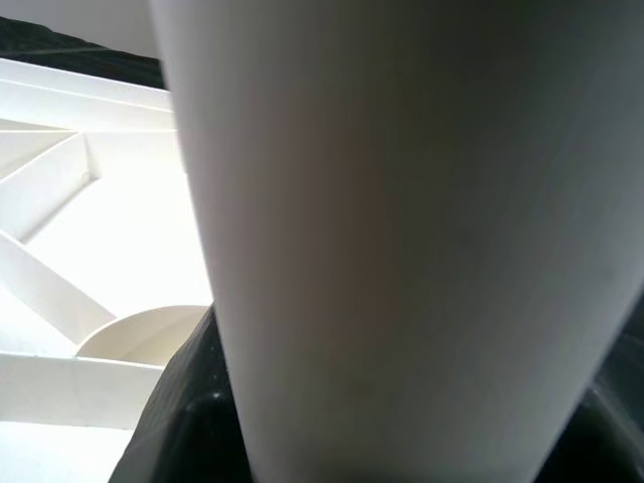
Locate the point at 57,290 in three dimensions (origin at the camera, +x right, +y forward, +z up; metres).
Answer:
(-0.168, 0.253, -0.034)

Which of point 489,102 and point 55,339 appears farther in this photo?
point 55,339

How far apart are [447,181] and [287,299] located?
25 mm

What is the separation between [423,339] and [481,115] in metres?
0.028

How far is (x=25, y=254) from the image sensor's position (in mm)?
256

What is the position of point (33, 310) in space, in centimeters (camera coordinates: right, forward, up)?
(-20.1, 27.9, -5.2)

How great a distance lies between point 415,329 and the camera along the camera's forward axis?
0.166 feet

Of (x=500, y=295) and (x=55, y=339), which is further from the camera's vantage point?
(x=55, y=339)

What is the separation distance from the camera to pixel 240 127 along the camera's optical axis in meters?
0.046

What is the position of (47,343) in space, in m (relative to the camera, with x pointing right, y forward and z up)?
(-0.181, 0.263, -0.071)

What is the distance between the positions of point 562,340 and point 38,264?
29.1 centimetres

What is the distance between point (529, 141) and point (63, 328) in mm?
305

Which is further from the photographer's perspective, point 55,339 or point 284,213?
point 55,339

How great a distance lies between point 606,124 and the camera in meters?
0.042

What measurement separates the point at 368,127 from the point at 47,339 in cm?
30.3

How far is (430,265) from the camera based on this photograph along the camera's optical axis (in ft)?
0.154

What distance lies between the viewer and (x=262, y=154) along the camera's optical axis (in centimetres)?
4.6

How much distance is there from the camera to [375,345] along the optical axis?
0.052 meters

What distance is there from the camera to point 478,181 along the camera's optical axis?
43 millimetres

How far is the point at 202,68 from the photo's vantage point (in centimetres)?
4.6
